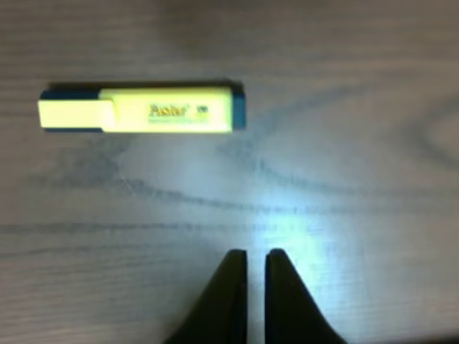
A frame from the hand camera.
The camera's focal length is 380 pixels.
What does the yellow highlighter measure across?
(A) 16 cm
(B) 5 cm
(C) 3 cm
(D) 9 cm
(C)
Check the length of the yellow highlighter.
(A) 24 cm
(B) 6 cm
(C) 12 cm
(C)
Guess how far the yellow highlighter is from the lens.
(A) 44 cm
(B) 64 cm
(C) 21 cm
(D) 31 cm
(C)
